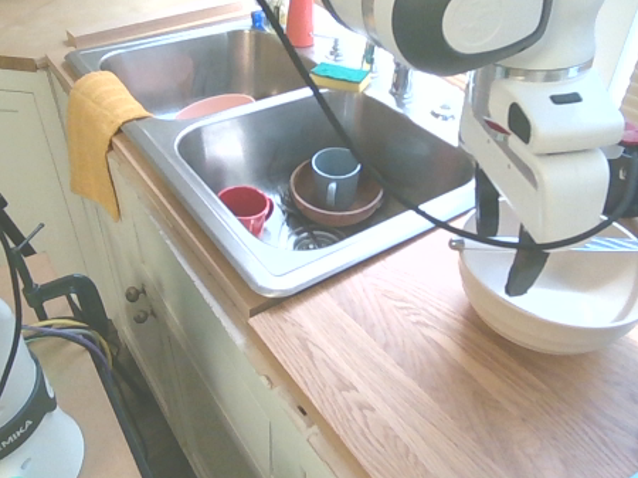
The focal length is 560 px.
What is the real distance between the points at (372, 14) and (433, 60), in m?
0.054
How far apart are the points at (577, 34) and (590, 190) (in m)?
0.109
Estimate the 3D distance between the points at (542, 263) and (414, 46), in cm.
24.1
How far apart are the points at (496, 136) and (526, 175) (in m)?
0.065
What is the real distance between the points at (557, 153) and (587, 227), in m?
0.061
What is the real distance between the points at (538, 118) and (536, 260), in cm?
14.7
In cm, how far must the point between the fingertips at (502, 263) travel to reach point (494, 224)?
4.4
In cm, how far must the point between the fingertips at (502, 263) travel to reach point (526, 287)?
5.1
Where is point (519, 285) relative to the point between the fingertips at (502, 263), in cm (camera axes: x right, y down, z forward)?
-0.5, 1.4, -5.1
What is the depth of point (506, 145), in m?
0.467
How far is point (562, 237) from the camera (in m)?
0.405
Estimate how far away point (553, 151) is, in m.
0.383
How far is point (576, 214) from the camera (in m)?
0.396
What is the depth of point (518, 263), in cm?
48.4
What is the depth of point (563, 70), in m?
0.396
